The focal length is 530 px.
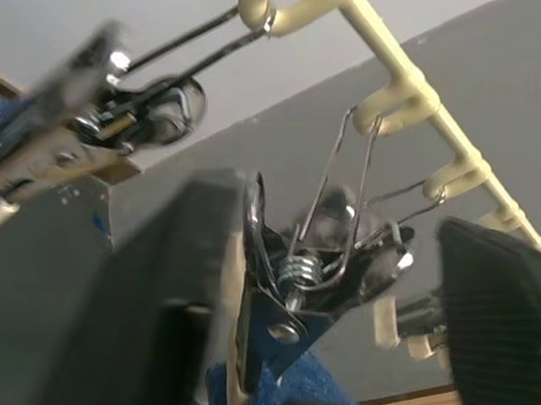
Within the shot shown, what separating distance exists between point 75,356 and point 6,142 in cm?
10.8

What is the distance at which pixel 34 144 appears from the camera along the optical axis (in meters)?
0.141

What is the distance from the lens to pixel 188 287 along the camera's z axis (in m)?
0.063

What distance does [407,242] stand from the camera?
12.8 centimetres

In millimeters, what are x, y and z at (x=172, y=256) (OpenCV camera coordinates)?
(-12, 7, 68)

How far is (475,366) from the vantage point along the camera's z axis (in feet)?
0.264

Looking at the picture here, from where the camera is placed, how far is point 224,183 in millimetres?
86

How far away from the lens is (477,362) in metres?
0.080

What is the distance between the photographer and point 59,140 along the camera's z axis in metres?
0.139

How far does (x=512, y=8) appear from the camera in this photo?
746 mm

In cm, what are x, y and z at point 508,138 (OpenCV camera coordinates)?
(33.4, -8.9, 72.2)

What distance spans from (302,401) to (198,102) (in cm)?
10.1

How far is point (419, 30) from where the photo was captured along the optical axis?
84.6 centimetres

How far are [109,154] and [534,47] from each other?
741 millimetres

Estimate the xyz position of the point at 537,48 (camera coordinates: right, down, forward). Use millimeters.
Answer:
(377, -217, 716)
